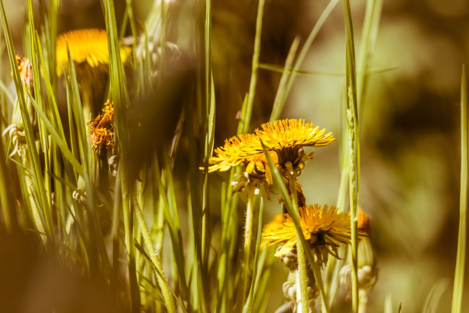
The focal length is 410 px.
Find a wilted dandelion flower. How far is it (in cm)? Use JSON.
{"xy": [17, 115], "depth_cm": 19.0}
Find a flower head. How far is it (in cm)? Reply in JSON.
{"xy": [313, 230], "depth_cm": 15.5}
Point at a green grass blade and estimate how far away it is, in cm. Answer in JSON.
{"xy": [57, 139], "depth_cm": 15.8}
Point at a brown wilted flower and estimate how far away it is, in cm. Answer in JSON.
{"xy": [103, 128], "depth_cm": 16.7}
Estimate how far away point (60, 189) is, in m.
0.196
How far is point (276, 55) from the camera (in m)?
0.263
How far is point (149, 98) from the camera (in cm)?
17.6
